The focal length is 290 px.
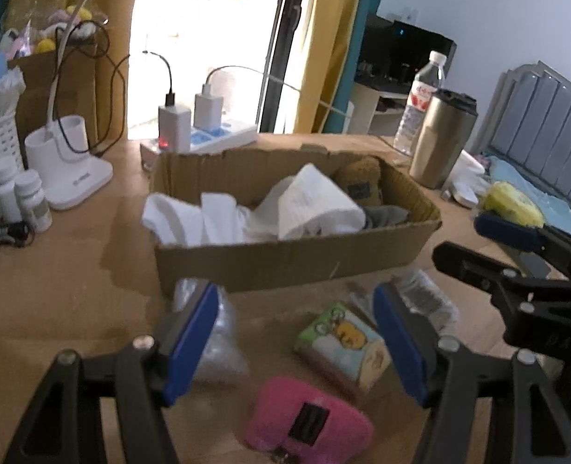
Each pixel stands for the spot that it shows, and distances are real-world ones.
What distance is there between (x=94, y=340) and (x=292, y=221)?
182 millimetres

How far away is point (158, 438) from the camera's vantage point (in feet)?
0.147

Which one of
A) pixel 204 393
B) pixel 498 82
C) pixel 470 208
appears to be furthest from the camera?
pixel 498 82

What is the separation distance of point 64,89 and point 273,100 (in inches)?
44.10

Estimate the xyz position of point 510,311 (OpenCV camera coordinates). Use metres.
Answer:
(0.097, 0.036, 0.092)

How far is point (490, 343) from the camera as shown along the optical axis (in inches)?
8.83

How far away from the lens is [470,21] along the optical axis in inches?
50.99

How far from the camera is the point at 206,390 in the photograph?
0.550 feet

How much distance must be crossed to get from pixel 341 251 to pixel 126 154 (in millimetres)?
340

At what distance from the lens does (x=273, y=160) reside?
29.4 cm

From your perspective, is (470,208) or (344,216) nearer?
(344,216)

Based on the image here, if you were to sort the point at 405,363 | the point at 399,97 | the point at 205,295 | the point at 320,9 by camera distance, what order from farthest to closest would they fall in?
the point at 399,97 > the point at 320,9 > the point at 205,295 > the point at 405,363

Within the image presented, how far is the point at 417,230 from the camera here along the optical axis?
24.1 centimetres

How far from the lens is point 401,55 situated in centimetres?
152.2

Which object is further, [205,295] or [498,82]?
[498,82]

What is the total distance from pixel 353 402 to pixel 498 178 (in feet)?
5.373

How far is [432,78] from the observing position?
16.99 inches

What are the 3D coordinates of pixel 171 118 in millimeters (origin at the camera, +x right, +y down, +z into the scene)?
(-139, -135, 307)

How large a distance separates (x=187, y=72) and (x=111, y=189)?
176.2cm

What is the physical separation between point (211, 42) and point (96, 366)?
1.871m

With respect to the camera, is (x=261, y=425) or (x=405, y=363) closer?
(x=405, y=363)

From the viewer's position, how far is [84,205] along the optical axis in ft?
0.887

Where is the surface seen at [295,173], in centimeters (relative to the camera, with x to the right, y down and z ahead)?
(1.1, -6.5, 31.2)
